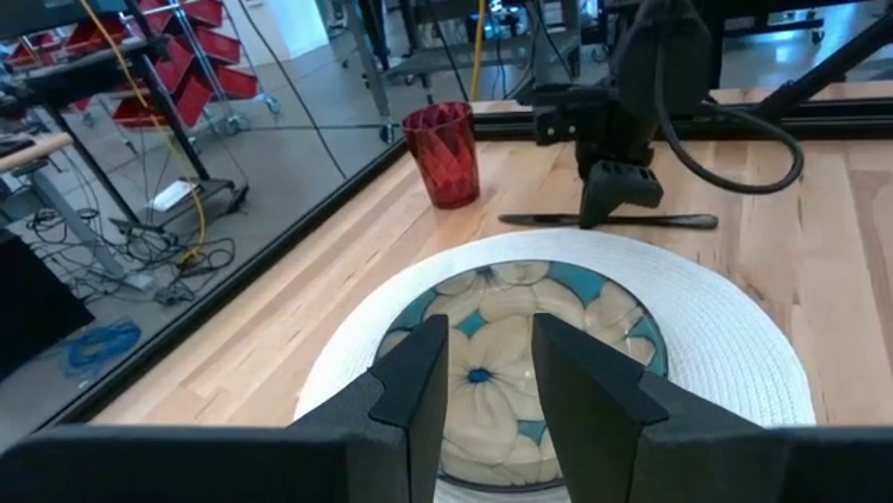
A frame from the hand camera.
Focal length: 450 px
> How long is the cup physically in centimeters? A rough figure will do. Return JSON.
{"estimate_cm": 14}
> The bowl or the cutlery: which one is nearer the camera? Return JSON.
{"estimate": "bowl"}
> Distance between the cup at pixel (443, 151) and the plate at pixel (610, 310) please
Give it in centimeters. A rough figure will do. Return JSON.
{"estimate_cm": 28}
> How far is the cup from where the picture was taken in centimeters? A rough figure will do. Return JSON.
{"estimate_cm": 54}
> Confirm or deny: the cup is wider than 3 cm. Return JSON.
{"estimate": true}
